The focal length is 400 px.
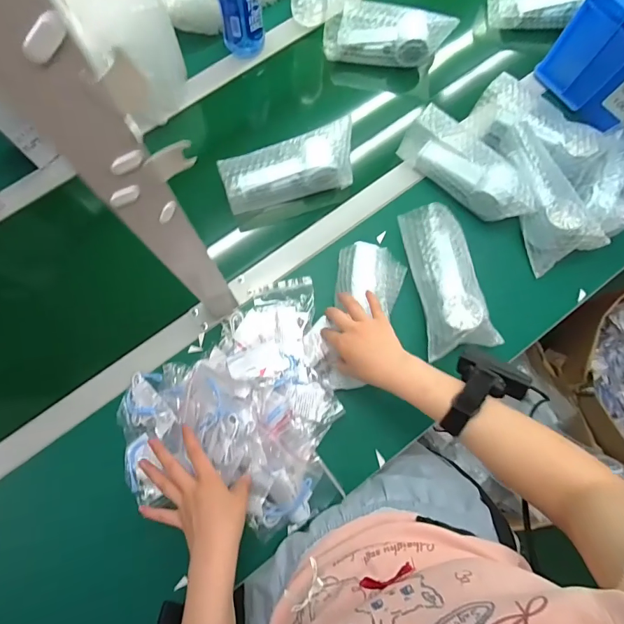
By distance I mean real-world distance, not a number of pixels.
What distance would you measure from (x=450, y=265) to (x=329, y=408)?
0.848 ft

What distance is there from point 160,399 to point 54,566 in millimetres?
271

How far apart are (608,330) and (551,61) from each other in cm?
78.2

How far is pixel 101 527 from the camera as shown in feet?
1.866

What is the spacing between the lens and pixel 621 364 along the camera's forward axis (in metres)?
1.096

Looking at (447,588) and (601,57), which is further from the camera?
(601,57)

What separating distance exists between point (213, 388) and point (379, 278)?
272 mm

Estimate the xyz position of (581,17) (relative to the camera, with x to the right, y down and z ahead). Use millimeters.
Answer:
(389, -426, 582)

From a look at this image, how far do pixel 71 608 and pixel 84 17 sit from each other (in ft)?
2.664

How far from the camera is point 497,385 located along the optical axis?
16.09 inches

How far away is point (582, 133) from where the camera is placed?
23.47 inches

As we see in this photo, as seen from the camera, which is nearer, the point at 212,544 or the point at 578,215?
the point at 212,544

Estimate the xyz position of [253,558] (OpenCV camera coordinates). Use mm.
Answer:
(-77, 321, 523)

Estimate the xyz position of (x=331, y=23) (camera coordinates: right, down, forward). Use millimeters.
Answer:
(33, -507, 685)

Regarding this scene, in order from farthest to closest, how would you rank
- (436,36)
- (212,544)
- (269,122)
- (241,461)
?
1. (269,122)
2. (436,36)
3. (241,461)
4. (212,544)

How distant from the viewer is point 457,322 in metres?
0.533

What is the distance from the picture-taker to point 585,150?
1.929 ft

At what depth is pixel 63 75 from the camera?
0.516ft

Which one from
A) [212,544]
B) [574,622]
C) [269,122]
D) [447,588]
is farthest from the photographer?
[269,122]

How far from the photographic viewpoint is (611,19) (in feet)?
1.807

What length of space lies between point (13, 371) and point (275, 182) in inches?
17.95

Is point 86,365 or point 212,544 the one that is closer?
point 212,544

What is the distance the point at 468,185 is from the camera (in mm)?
600
